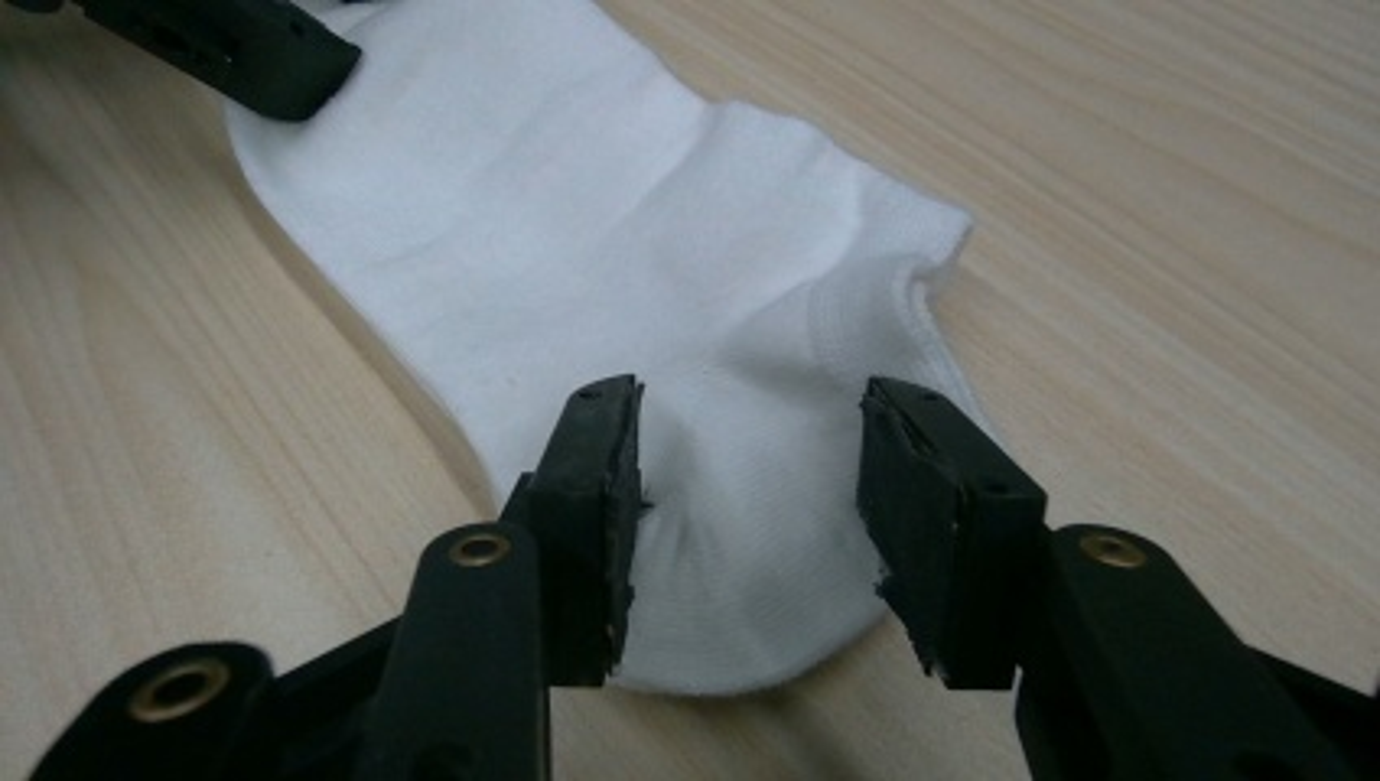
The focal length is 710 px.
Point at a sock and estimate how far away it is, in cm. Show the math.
Position in the image: (571, 226)
Edge pixels: (457, 421), (832, 145)
Size in pixels = √((832 - 457)² + (421 - 145)²) = 466 px
Physical size ≈ 8.2 cm
Depth = focal length × physical size / size in pixels = 710 × 8.2 / 466 = 12.5 cm
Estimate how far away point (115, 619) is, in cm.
10.9
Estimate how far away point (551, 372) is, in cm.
11.0
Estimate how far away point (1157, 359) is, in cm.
12.8
